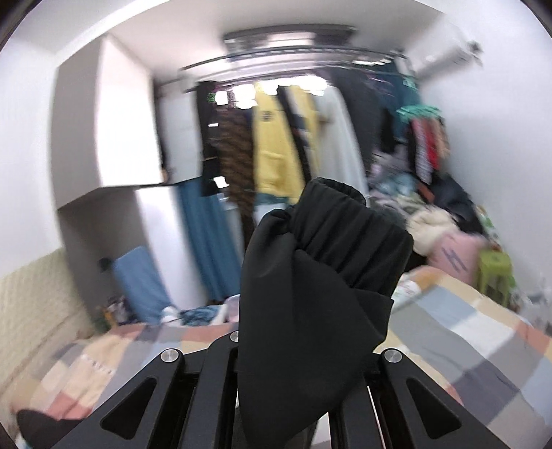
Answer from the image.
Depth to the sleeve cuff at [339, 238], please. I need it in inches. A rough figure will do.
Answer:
3 in
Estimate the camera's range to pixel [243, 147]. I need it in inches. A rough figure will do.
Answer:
42 in
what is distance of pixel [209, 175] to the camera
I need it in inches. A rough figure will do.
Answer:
64 in
